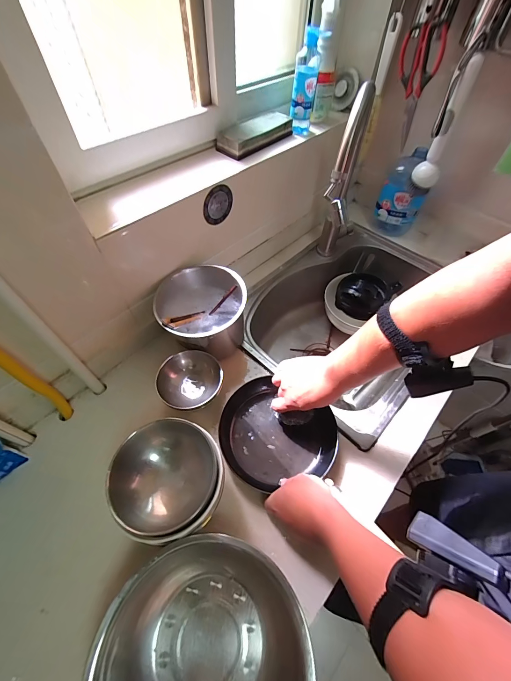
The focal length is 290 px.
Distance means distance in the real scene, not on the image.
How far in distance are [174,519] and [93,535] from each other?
0.234 metres

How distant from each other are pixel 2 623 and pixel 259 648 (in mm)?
348

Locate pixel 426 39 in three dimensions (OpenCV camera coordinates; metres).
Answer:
(0.338, -0.594, 0.564)

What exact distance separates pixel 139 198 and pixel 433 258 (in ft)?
2.556

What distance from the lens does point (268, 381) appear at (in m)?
0.536

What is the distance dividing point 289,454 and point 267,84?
800 millimetres

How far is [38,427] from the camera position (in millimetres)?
530

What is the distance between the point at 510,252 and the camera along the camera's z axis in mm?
241

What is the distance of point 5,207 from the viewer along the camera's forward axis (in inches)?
13.04

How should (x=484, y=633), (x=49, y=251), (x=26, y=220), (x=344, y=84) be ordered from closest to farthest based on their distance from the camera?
(x=484, y=633)
(x=26, y=220)
(x=49, y=251)
(x=344, y=84)

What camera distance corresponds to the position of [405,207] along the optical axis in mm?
808

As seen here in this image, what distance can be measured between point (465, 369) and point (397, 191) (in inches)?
25.50

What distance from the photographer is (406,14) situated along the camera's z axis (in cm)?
62.7

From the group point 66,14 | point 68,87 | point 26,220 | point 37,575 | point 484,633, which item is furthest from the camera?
point 68,87

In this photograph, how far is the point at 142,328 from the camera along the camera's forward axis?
605mm

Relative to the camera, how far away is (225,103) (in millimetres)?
571

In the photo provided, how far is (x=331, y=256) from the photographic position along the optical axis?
0.827 metres

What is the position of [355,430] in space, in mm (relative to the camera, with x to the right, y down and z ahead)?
(189, 169, 538)

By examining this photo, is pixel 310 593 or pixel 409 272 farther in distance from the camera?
pixel 409 272

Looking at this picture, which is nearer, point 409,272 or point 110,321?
point 110,321

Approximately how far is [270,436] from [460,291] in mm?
373

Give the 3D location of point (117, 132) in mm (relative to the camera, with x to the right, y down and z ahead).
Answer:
(-336, -509, 697)

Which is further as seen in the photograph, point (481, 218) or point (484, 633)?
point (481, 218)
